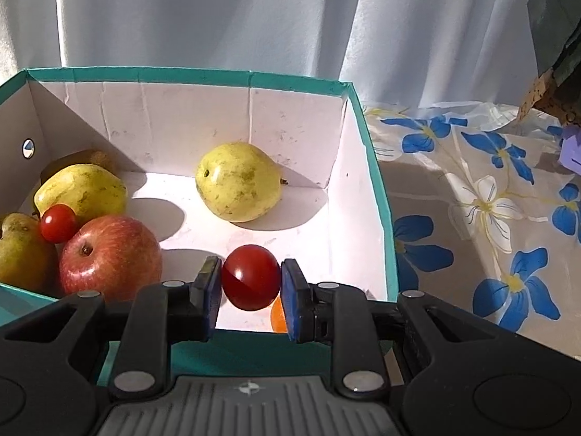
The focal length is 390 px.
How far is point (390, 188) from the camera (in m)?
0.354
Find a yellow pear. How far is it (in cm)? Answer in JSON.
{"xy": [236, 178], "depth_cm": 28.4}
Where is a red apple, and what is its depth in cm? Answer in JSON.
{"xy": [112, 255], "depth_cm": 21.5}
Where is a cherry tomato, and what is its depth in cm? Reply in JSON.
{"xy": [250, 274], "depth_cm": 13.2}
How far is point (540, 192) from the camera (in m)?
0.353
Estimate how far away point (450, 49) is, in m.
0.418
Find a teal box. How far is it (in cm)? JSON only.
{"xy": [155, 119], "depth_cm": 32.2}
